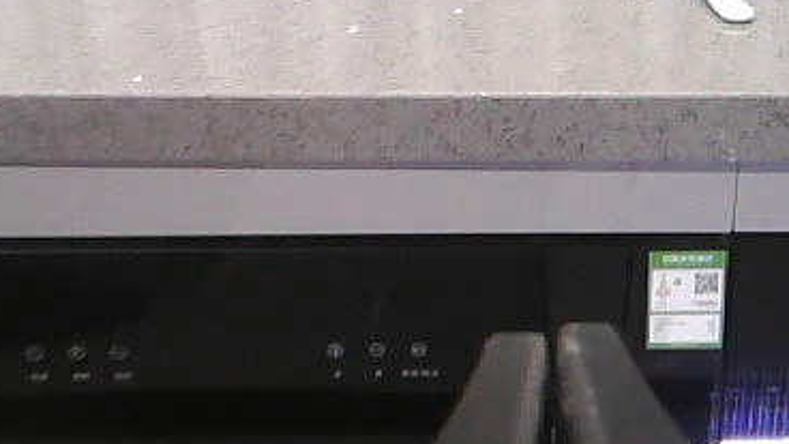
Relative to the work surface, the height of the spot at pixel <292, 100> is 0cm.
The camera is 20cm above the work surface.
